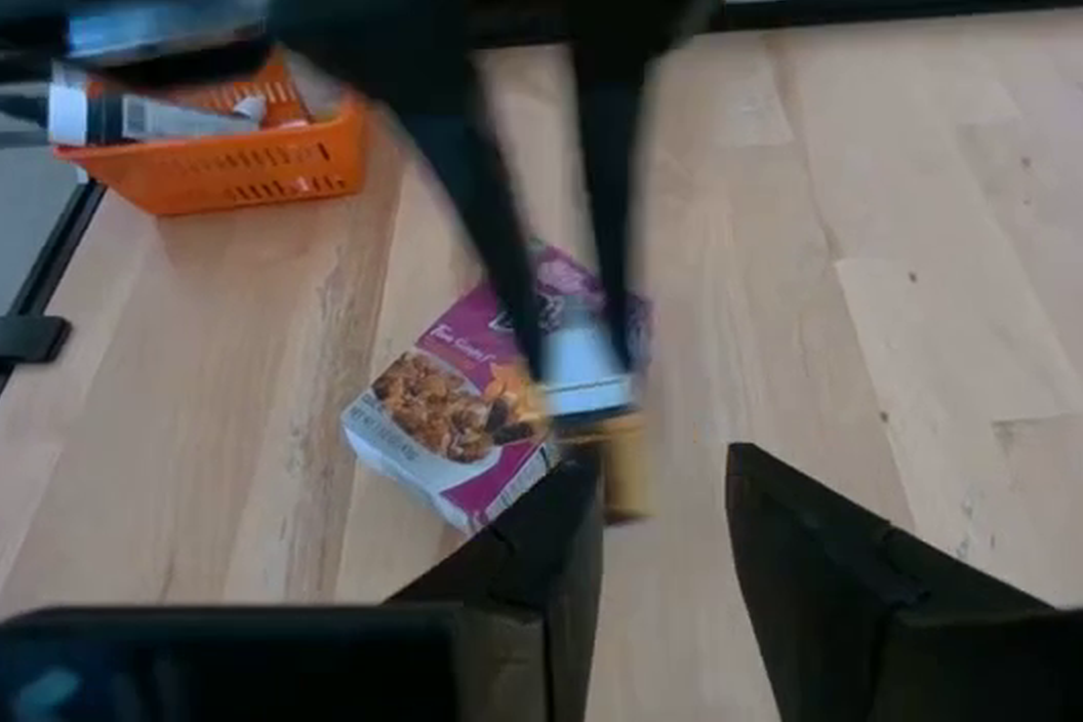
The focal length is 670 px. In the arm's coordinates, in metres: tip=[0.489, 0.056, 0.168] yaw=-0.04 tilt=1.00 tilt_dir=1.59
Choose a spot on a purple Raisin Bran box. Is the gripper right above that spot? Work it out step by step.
Purple Raisin Bran box: pixel (442, 433)
Going straight down, the gripper lands at: (665, 674)
Error right in the image ~ -0.080 m
Error up in the image ~ 0.075 m
Image right, in the arm's axes = (cos(yaw), sin(yaw)) = (cos(-0.04), sin(-0.04)) = (0.999, -0.040)
Image up, in the arm's axes = (-sin(yaw), cos(yaw)) = (0.040, 0.999)
Move = error right * image right + error up * image up = -0.080 * (0.999, -0.040) + 0.075 * (0.040, 0.999) = (-0.077, 0.078) m
New position = tip + move = (0.489, 0.056) + (-0.077, 0.078) = (0.412, 0.134) m
Distance to move = sqrt((-0.077)**2 + 0.078**2) = 0.110 m
Lined up (within 0.02 m)? 0.110 >= 0.02, so no
